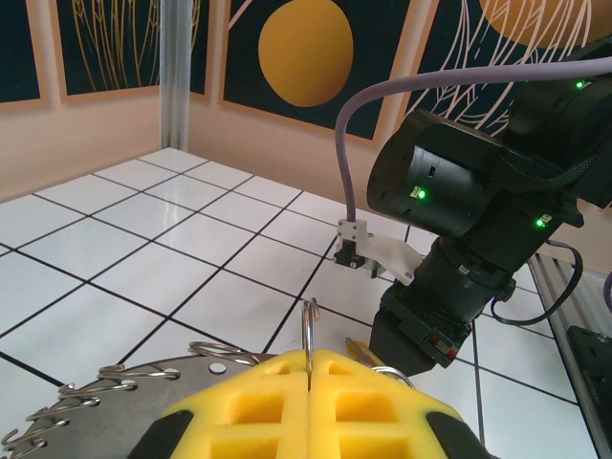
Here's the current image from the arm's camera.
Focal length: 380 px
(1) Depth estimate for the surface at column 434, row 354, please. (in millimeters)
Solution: ~277 millimeters
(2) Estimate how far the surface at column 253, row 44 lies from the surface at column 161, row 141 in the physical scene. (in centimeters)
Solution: ~28.1 centimeters
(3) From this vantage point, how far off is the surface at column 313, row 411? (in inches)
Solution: ~2.5 inches
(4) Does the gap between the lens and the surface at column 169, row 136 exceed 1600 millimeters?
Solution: no
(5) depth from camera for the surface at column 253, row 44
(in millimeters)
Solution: ~687 millimeters
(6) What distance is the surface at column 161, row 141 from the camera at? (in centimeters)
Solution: ~79.7 centimeters
